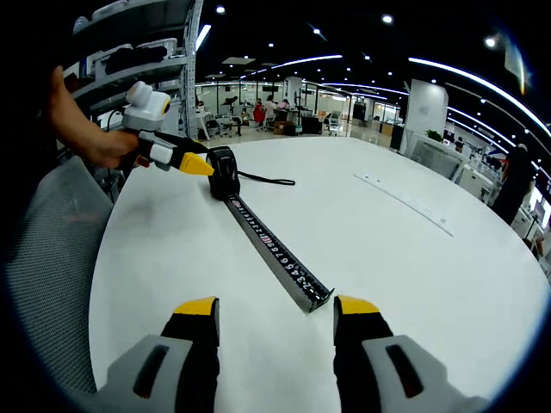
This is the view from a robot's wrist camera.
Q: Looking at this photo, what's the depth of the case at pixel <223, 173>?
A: The camera sees the case at pixel <223, 173> at a depth of 11.4 in.
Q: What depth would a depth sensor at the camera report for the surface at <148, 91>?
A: The surface at <148, 91> lies at roughly 6.7 in from the camera.
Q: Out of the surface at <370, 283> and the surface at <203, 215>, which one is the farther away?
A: Between the surface at <370, 283> and the surface at <203, 215>, the one lying at greater depth is the surface at <203, 215>.
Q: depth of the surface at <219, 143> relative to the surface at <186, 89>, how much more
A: Measured from the camera, the surface at <219, 143> sits behind the surface at <186, 89> by 110.7 in.
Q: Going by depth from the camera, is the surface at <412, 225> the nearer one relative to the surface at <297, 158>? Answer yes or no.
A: yes
